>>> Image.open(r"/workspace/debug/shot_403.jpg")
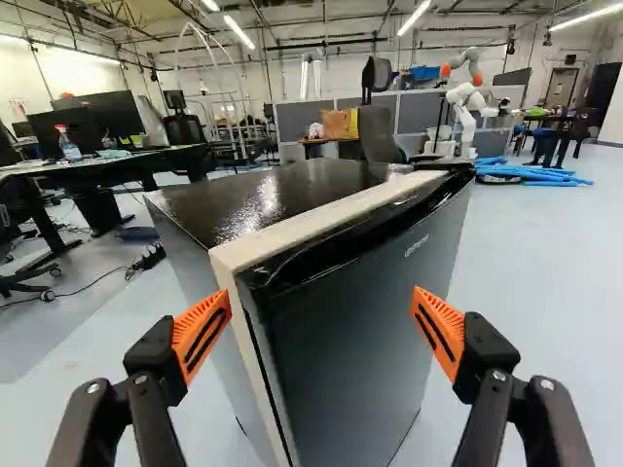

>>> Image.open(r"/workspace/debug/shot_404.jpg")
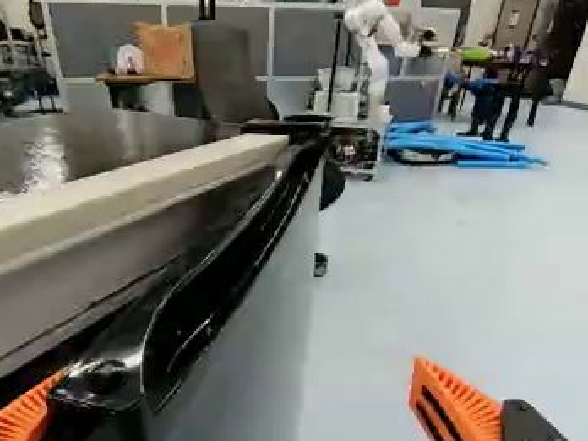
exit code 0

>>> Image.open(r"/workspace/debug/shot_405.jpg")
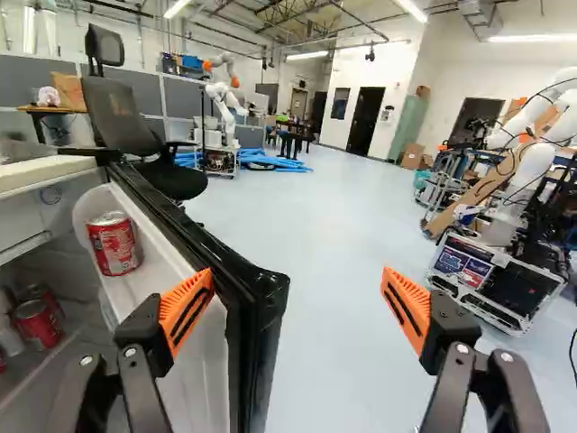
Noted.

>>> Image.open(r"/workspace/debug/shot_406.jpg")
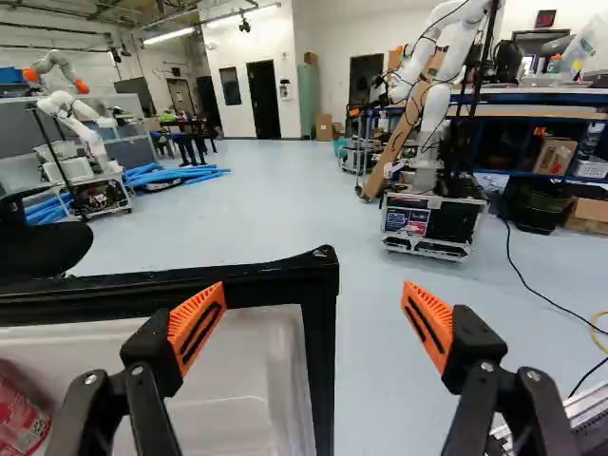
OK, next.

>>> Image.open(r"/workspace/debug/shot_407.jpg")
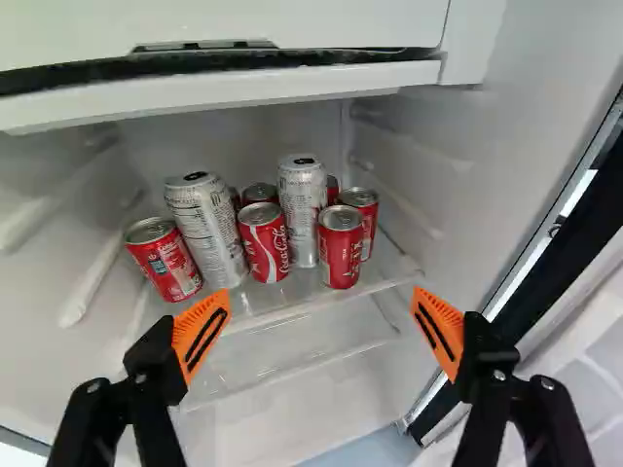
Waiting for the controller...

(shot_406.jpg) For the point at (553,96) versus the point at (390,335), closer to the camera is the point at (390,335).
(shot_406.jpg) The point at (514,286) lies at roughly 1.27 m from the camera.
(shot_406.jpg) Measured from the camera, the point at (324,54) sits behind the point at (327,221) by 4.10 m.
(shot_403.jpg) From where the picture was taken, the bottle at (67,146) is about 1.42 m away.
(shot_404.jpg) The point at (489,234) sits 2.35 m from the camera.
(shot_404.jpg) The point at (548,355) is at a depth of 1.38 m.
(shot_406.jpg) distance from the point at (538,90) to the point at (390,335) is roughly 1.95 m
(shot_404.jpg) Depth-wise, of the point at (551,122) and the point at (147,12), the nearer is the point at (147,12).
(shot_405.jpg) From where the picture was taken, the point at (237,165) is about 3.43 m away.
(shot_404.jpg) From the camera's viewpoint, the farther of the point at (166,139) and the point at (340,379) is the point at (340,379).
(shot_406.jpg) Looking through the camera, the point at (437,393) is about 0.80 m away.
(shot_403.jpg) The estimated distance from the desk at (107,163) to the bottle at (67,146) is 0.43 m.
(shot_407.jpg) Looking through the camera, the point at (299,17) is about 0.14 m away.
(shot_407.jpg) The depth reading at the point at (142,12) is 0.12 m.
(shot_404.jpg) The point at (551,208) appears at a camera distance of 2.81 m.
